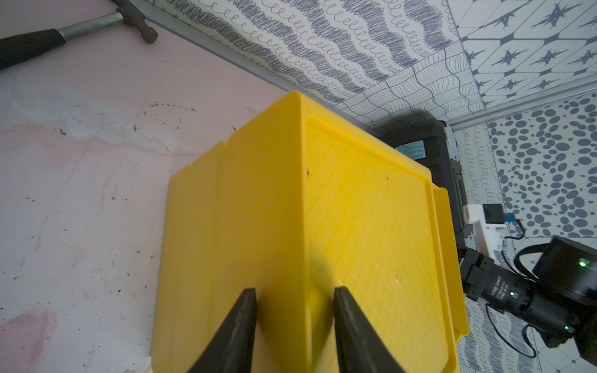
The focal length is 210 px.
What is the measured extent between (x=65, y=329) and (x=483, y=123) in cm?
92.6

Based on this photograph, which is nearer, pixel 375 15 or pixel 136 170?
pixel 136 170

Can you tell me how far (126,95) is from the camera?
0.237 metres

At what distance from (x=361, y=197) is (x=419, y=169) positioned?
0.353ft

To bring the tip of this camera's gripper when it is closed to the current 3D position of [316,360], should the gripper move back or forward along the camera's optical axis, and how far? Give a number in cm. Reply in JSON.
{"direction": "back", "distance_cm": 2.0}

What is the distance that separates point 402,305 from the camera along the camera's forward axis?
134mm

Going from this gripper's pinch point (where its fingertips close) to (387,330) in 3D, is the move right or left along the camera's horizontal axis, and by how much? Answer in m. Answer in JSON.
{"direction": "right", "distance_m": 0.052}

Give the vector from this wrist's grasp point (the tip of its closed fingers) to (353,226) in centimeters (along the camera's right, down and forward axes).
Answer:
(2.9, -3.0, 0.9)

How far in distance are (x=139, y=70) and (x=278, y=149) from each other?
26.1 centimetres

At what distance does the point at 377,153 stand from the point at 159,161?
0.791 ft

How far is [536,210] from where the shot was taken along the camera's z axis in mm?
554

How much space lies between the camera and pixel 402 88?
462mm

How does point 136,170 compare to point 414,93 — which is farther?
point 414,93

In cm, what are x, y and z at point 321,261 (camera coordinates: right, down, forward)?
(1.1, 3.0, 8.5)

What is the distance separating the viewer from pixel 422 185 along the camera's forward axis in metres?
0.198

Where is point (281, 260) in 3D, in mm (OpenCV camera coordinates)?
(-6, 30, 85)

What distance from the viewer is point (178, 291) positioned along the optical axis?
0.174 meters

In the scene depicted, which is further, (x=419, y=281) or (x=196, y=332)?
(x=419, y=281)

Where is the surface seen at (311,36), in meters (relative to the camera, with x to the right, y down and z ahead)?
(0.026, -0.216, 0.328)

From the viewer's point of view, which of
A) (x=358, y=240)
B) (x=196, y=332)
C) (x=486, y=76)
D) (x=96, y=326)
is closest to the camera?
(x=358, y=240)

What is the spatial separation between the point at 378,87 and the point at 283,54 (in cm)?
22.3

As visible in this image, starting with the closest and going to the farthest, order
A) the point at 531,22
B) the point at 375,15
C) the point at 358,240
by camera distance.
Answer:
the point at 358,240
the point at 375,15
the point at 531,22

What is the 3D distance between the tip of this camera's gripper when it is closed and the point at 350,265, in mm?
30

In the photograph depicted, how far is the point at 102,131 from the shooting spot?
0.217 metres

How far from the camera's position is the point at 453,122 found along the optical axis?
62.3 centimetres

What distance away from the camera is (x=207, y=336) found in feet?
0.405

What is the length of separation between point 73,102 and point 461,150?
0.869m
